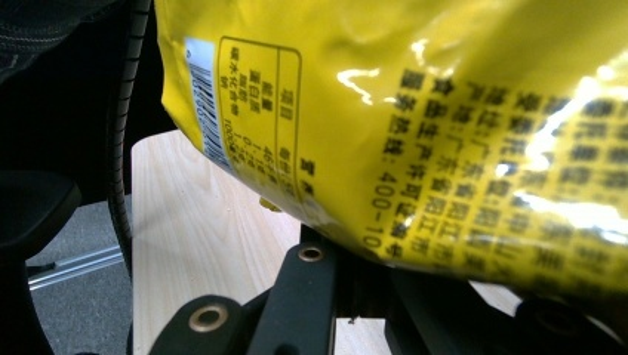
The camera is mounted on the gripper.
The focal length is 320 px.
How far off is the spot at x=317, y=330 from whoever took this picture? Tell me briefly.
52 mm.
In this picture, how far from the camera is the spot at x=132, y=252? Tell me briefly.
Its depth is about 254 mm.
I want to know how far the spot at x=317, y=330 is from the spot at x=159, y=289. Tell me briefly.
The distance is about 210 mm.
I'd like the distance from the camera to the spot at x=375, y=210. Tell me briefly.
61 mm, roughly.
